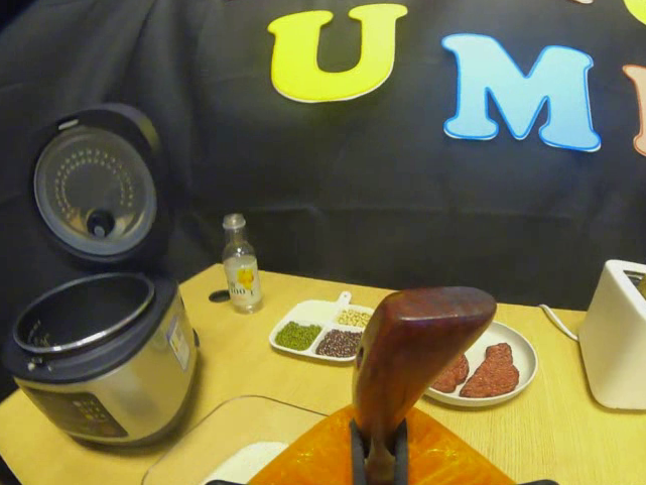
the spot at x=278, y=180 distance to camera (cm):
77
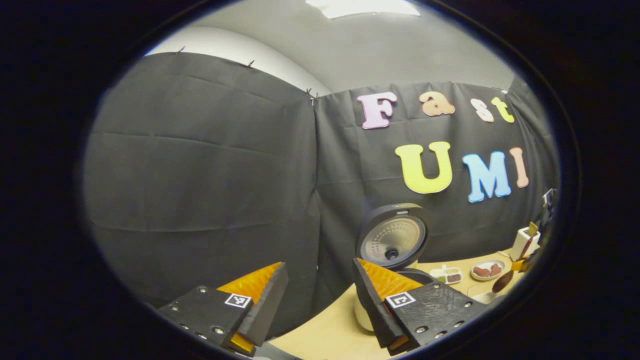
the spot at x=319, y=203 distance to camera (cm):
107
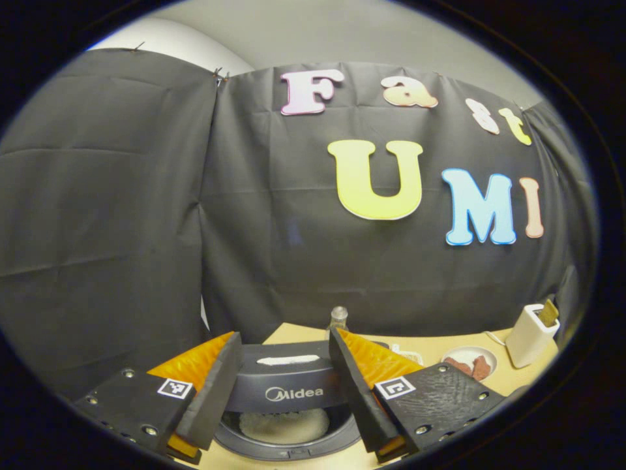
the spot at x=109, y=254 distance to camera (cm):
42
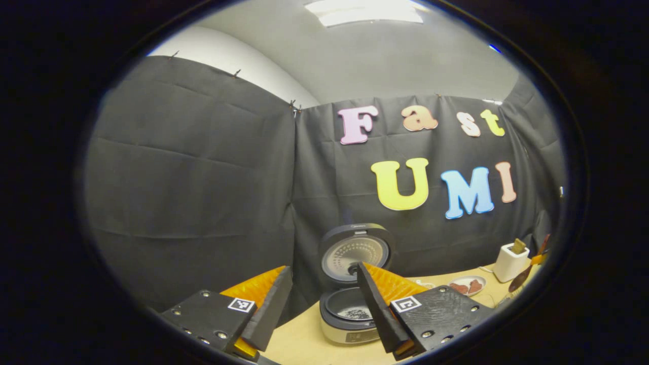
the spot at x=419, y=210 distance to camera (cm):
79
